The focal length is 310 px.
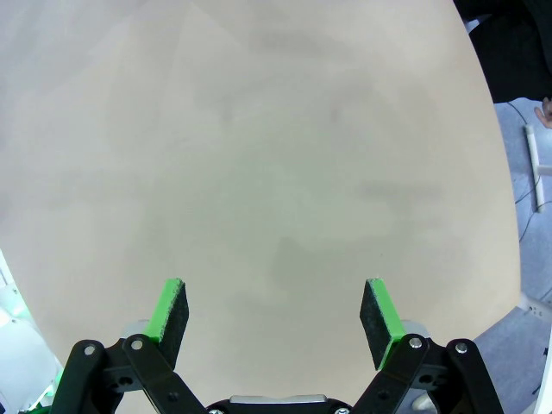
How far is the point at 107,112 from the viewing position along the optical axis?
0.825ft

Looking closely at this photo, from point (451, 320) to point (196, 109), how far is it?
0.38m

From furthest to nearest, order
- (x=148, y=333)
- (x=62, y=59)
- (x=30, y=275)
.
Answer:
(x=30, y=275)
(x=62, y=59)
(x=148, y=333)

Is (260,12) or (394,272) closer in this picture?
(260,12)

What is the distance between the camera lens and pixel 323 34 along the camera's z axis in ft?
0.88

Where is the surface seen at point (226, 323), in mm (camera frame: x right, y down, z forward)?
(-50, 111, 296)

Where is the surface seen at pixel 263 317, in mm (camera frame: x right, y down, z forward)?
(-13, 105, 300)

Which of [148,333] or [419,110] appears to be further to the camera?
[419,110]

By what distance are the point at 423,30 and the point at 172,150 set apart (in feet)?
0.97

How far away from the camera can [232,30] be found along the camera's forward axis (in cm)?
25.6

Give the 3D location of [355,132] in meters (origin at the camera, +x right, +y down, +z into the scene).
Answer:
(0.075, -0.077, 0.285)

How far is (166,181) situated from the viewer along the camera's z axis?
269mm

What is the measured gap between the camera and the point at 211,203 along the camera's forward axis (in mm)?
277

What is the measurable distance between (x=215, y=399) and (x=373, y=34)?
0.43 m

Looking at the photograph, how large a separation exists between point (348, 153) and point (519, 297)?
1.157ft

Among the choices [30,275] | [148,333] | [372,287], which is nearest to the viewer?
[148,333]

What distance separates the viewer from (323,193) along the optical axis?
289mm

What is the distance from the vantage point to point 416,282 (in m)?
0.32

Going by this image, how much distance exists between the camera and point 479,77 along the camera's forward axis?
0.29m

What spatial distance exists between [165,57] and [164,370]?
10.50 inches

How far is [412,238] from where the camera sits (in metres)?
0.31

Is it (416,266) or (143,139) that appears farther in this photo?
(416,266)
